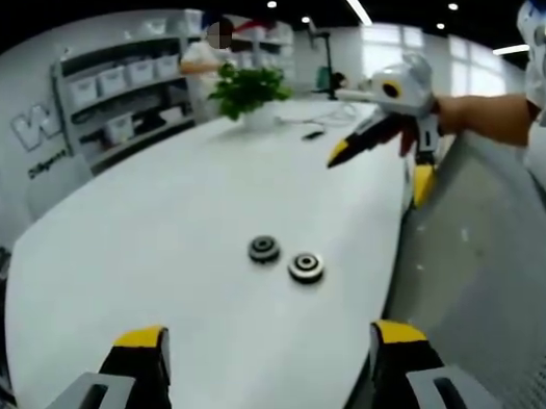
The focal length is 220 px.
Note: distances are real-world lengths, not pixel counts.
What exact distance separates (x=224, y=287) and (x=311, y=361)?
0.14 metres

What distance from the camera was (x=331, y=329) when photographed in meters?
0.20

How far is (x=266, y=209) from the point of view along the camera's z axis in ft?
1.29

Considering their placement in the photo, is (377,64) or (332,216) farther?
(377,64)

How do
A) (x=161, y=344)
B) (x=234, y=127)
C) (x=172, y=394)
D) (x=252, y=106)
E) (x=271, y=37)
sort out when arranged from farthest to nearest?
(x=271, y=37)
(x=234, y=127)
(x=252, y=106)
(x=172, y=394)
(x=161, y=344)

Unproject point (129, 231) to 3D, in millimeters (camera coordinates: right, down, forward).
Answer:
(-296, 50, 386)

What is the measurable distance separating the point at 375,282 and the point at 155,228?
38.6cm

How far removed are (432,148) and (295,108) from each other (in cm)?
130.7

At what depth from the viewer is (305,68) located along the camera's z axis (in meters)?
3.96

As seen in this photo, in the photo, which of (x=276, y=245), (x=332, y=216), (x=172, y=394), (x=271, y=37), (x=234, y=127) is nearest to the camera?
(x=172, y=394)

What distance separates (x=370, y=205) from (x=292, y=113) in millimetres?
1011

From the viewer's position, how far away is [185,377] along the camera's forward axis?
15.6 cm

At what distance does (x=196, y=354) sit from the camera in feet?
0.59

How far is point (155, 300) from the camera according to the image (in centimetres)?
24.2

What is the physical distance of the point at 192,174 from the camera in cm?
59.2

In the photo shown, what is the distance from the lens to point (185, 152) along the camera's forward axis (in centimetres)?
81.1

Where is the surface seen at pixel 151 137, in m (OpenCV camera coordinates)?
(-1.424, -0.822, 2.263)

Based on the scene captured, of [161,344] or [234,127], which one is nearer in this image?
[161,344]

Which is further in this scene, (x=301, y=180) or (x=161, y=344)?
(x=301, y=180)

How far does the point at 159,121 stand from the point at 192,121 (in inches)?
21.77

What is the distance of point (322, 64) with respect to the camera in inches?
147.36

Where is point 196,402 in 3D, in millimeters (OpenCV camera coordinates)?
(-71, 181, 134)

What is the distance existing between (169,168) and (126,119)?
1.77 meters
